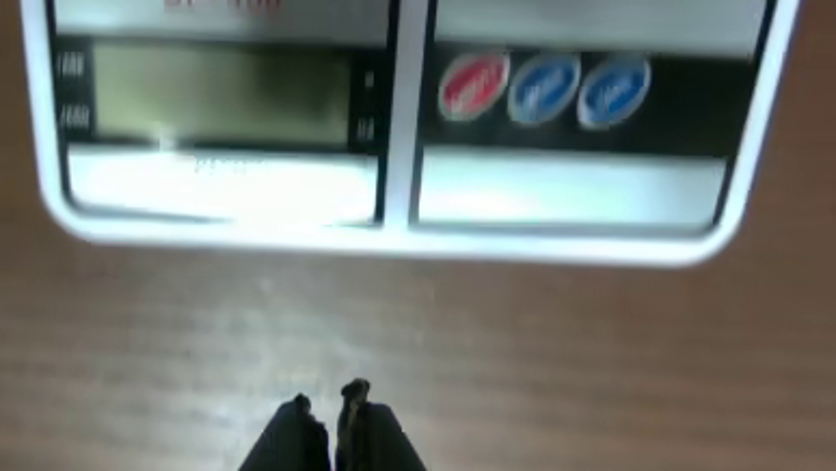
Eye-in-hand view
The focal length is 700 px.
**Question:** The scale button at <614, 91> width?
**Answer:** Somewhere near 0.014 m.

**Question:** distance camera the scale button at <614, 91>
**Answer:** I'd estimate 0.142 m.

